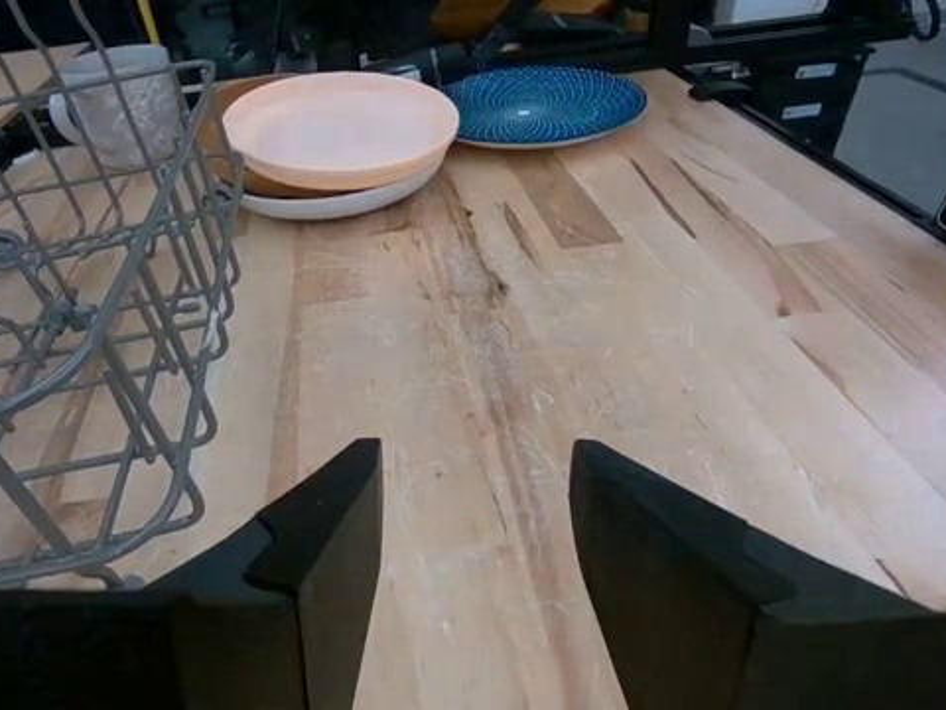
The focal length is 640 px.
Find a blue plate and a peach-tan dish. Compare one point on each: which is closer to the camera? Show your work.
Blue plate: pixel (529, 107), depth ≈ 60.1 cm
Peach-tan dish: pixel (345, 129), depth ≈ 54.0 cm
Comparison: 54.0 < 60.1
Answer: peach-tan dish
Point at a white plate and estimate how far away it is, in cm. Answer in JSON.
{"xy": [341, 206], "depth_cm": 46.2}
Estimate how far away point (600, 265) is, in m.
0.404
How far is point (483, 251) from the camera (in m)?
0.428
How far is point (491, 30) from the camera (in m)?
0.719
